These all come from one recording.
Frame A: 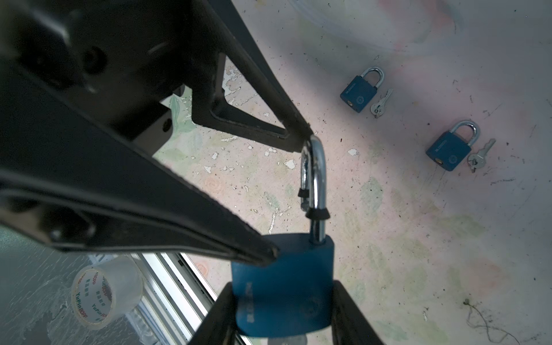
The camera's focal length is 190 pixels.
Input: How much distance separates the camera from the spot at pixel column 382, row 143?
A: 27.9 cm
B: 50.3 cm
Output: A
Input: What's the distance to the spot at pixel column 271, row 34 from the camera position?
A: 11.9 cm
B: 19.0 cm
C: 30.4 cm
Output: C
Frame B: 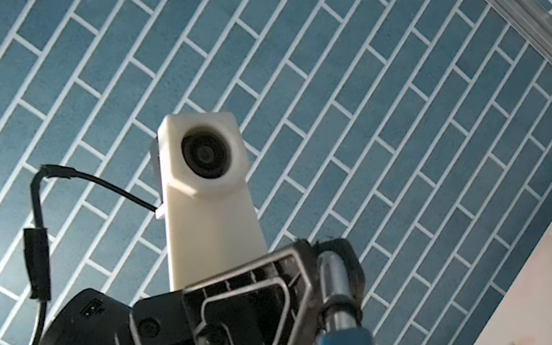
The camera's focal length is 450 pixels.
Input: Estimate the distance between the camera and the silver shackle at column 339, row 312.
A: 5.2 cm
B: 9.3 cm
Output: B
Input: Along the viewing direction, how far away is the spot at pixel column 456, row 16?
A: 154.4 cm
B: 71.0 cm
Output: B
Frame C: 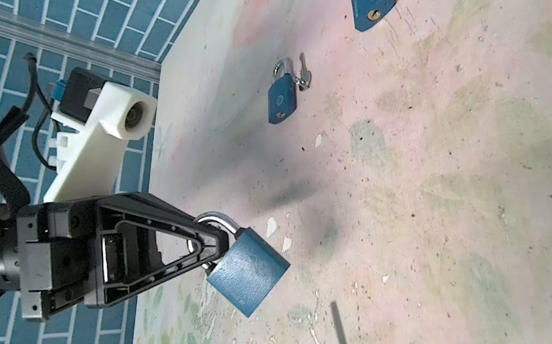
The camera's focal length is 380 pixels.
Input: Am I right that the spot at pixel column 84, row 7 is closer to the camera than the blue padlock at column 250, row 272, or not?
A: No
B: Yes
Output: A
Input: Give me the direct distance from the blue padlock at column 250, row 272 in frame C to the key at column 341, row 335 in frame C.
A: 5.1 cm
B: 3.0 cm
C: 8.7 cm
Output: C
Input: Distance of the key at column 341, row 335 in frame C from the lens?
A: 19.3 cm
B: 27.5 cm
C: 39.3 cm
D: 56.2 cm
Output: B
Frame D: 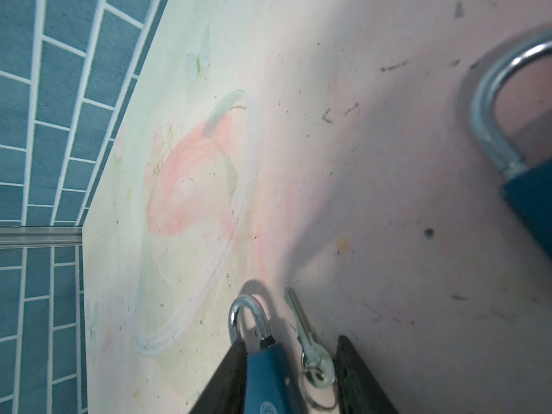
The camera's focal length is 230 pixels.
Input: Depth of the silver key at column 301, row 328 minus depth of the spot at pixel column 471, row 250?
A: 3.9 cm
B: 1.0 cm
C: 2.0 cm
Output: A
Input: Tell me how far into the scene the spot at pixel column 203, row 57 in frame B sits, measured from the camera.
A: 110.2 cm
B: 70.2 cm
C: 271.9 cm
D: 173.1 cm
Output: B
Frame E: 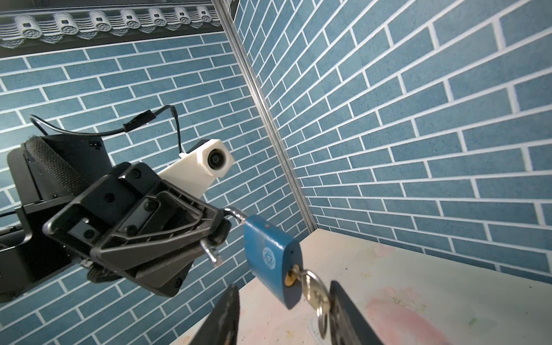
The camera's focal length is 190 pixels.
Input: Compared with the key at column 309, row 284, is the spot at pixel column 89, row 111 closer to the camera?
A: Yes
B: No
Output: B
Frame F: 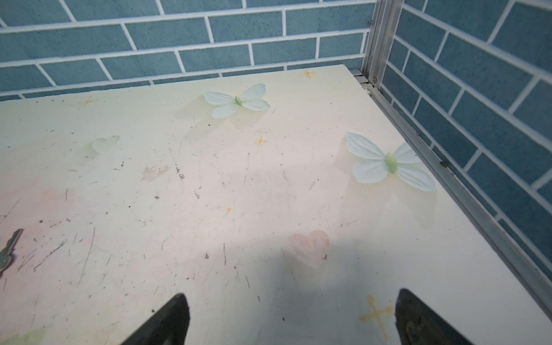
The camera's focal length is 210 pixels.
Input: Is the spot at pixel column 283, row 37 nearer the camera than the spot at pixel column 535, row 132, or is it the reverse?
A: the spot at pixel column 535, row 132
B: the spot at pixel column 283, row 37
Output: A
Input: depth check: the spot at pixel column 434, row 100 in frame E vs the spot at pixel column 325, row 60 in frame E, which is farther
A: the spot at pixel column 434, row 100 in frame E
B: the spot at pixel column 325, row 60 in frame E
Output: B
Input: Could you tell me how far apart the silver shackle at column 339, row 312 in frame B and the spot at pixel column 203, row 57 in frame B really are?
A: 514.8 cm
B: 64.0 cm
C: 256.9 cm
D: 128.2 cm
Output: B
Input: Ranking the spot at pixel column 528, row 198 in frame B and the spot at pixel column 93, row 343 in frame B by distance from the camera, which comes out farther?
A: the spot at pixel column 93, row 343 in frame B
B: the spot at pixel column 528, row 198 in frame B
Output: B
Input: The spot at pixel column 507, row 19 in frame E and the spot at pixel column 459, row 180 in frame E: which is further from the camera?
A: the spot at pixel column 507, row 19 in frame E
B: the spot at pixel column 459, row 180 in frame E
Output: B
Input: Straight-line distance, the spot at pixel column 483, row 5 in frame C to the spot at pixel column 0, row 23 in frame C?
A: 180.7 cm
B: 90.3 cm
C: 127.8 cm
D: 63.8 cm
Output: B
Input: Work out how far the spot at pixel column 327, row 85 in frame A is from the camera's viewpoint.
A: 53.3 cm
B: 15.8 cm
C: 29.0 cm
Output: C
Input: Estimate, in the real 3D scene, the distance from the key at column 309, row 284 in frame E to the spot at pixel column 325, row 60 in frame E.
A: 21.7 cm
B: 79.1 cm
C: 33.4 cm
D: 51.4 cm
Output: D
